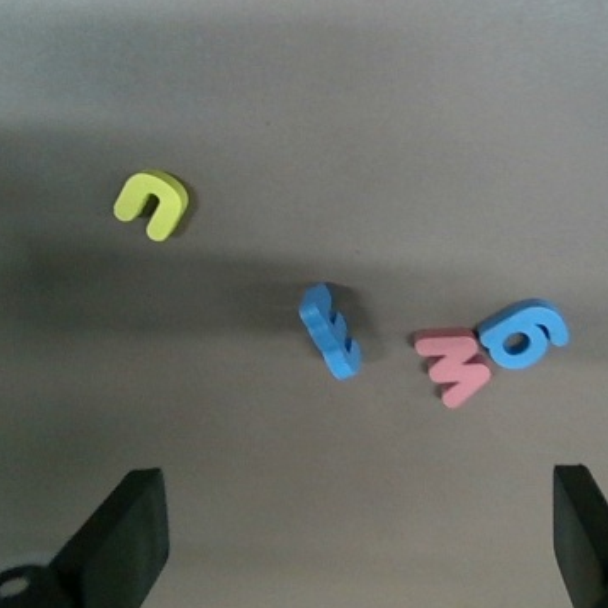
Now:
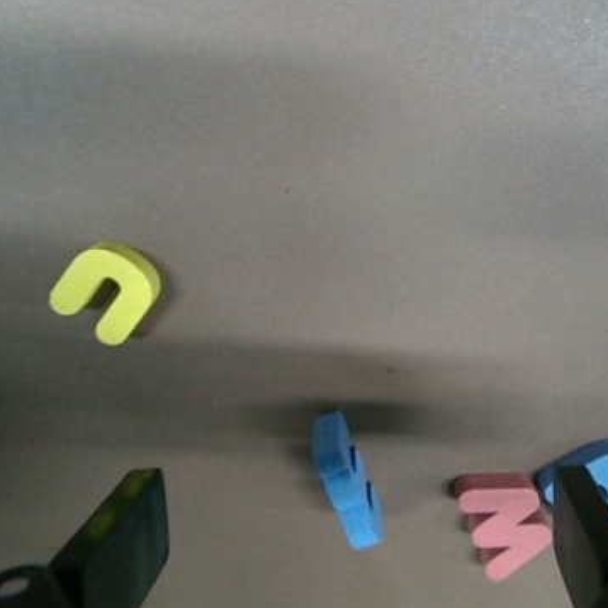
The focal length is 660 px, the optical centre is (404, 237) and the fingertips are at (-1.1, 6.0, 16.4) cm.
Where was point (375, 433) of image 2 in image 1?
[352, 299]
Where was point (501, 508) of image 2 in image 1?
[449, 352]
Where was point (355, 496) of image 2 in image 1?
[338, 348]
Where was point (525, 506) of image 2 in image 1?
[467, 350]
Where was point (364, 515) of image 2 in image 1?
[345, 362]
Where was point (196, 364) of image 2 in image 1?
[218, 254]
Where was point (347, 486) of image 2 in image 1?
[330, 340]
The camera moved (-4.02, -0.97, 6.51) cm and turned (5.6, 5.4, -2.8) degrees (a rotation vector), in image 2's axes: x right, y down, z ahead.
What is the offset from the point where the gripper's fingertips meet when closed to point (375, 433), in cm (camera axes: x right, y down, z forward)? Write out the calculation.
Match in image 1: (352, 299)
Lens distortion: small
With the camera's turn undone = (352, 299) rotated by (-5.6, -5.4, 2.8) degrees = (283, 362)
Parallax in x = 283 − 375 = -92 px
Pixels from centre = 283 − 404 = -121 px
Depth = (focal length × move right − pixels from centre × move ahead) / parallax = (660 × (-4.02) − (-121) × 6.51) / (-92) = (-2653.2 − (-787.71)) / (-92) = -1865.49 / (-92) = 20.3 cm
Right of the camera = (x − centre x) × depth / focal length = (375 − 404) × 20.3 / 660 = -0.9 cm
Down from the camera = (y − centre y) × depth / focal length = (433 − 237) × 20.3 / 660 = 6.0 cm
From the fingertips = (right, down, depth) − fingertips = (-0.9, 6.0, 20.3) − (-1.1, 6.0, 16.4) = (0.2, 0.0, 3.9) cm
If I closed now, would that point be between the fingertips? no
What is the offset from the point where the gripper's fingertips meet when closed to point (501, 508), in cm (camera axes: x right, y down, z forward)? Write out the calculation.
Match in image 1: (449, 352)
Lens distortion: small
With the camera's turn undone = (449, 352) rotated by (-5.6, -5.4, 2.8) degrees = (380, 420)
Parallax in x = 380 − 501 = -121 px
Pixels from centre = 380 − 404 = -24 px
Depth = (focal length × move right − pixels from centre × move ahead) / parallax = (660 × (-4.02) − (-24) × 6.51) / (-121) = (-2653.2 − (-156.24)) / (-121) = -2496.96 / (-121) = 20.6 cm
Right of the camera = (x − centre x) × depth / focal length = (501 − 404) × 20.6 / 660 = 3.0 cm
Down from the camera = (y − centre y) × depth / focal length = (508 − 237) × 20.6 / 660 = 8.5 cm
From the fingertips = (right, down, depth) − fingertips = (3.0, 8.5, 20.6) − (-1.1, 6.0, 16.4) = (4.1, 2.5, 4.2) cm
If I closed now, would that point be between the fingertips? no
